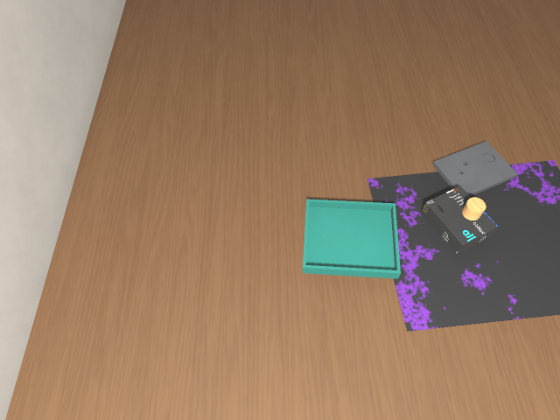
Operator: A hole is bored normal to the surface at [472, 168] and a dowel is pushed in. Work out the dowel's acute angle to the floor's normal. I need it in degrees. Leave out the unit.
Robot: 1
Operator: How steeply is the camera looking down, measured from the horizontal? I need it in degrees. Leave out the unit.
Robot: 57
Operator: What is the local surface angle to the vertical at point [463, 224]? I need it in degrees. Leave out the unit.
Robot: 90
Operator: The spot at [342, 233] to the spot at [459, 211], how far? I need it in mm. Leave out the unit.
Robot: 193
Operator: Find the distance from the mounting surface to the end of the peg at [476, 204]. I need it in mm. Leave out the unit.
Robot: 24
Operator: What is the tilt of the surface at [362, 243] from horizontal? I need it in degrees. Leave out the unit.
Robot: 0
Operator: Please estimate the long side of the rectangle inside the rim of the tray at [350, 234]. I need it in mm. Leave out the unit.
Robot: 140
